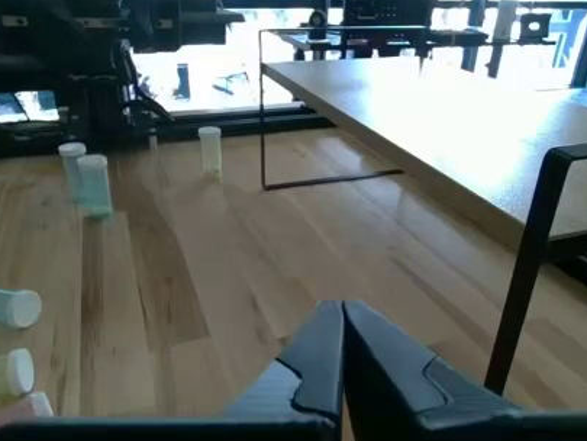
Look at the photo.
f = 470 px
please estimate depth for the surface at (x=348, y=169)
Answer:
645 mm
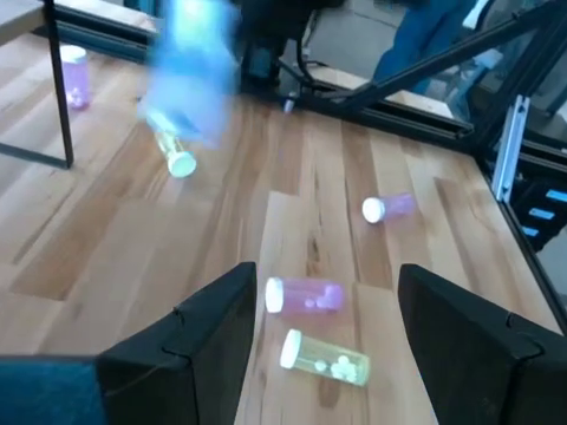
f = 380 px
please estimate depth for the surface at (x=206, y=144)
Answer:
444 mm
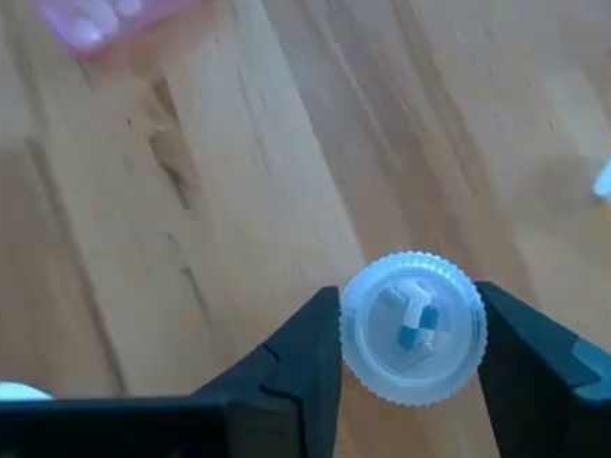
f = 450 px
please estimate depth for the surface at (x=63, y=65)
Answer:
182 mm
